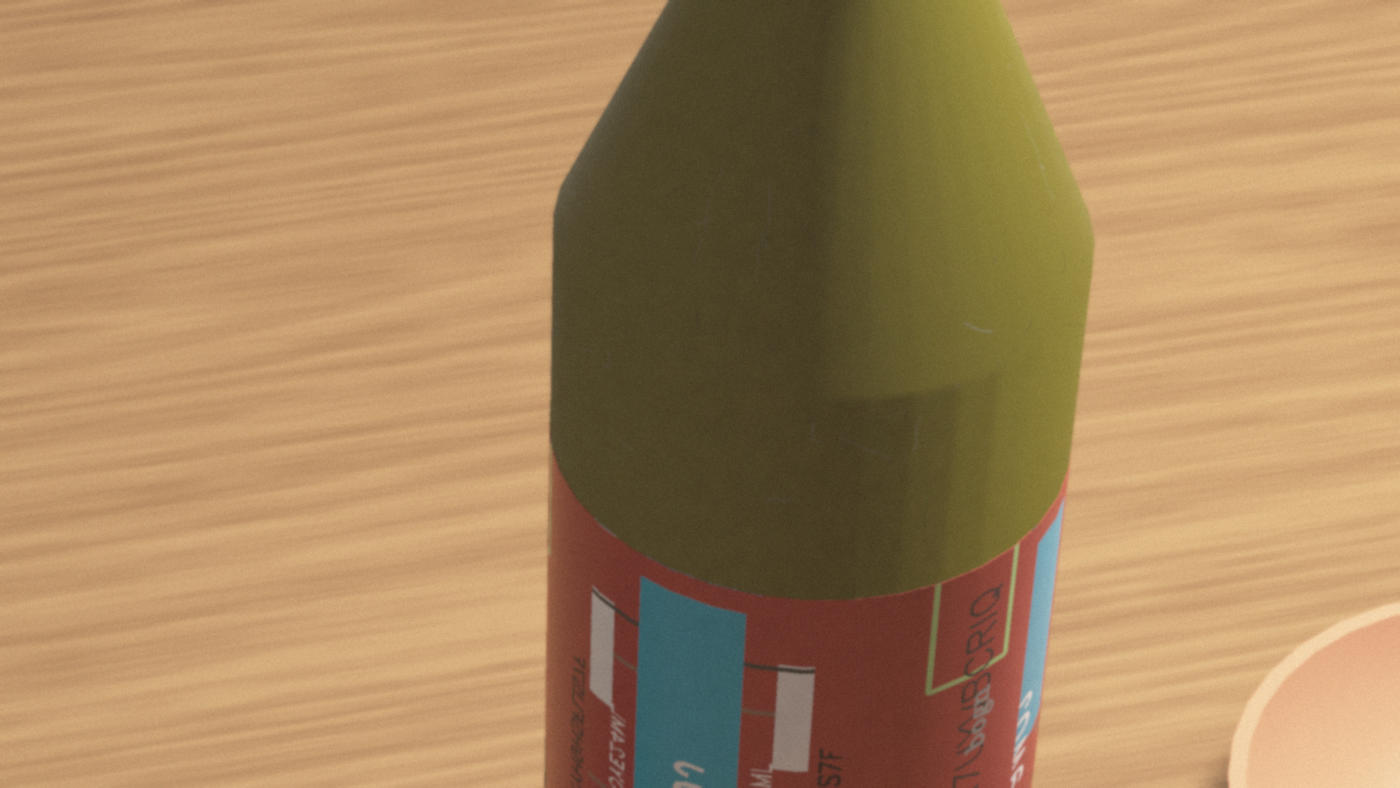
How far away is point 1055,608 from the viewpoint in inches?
31.02

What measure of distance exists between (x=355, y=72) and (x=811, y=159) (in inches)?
15.91

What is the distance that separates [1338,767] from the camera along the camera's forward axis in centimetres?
74.0

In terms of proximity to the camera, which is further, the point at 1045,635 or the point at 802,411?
the point at 1045,635

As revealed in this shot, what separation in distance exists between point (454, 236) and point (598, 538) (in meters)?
0.307

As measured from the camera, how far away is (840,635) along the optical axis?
566 mm

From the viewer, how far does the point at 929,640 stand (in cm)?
57.2

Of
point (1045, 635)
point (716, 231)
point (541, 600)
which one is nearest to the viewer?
point (716, 231)

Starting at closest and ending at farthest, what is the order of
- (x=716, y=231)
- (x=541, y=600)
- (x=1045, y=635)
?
(x=716, y=231)
(x=1045, y=635)
(x=541, y=600)

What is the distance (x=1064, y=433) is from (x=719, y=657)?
0.190ft

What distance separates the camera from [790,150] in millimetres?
531

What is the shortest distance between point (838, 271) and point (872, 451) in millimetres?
27

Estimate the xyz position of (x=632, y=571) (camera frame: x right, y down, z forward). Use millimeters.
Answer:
(-9, 25, 572)

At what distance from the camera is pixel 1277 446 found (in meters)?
0.829

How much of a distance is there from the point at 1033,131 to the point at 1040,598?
0.077 m

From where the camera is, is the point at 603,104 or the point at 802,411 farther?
the point at 603,104

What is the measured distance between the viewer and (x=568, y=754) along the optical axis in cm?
61.0

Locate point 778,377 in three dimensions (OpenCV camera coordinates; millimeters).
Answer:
(10, -2, 539)

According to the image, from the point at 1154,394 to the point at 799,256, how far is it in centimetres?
31.7

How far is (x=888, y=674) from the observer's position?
0.573 metres

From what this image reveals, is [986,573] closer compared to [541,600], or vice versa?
[986,573]

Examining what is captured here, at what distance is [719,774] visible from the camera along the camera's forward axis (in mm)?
586

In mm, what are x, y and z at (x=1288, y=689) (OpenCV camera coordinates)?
(106, 53, 734)
